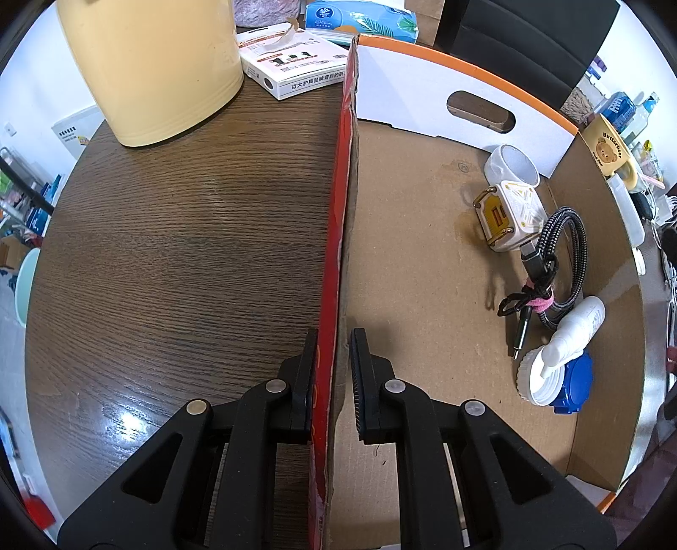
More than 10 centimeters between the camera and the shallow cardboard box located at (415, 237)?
Yes
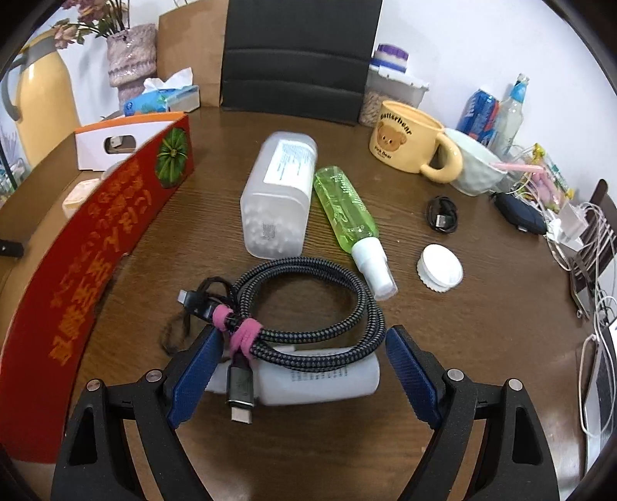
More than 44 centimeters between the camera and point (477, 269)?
No
